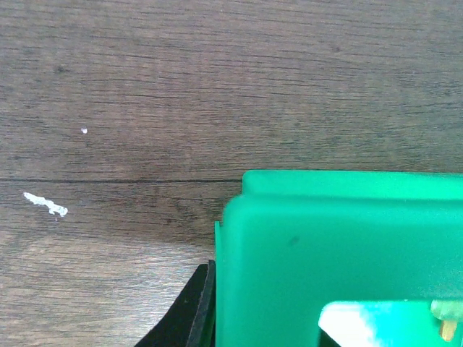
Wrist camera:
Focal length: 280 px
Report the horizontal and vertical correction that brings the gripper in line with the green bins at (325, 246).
1.5 cm to the right and 4.0 cm up, then it's aligned.

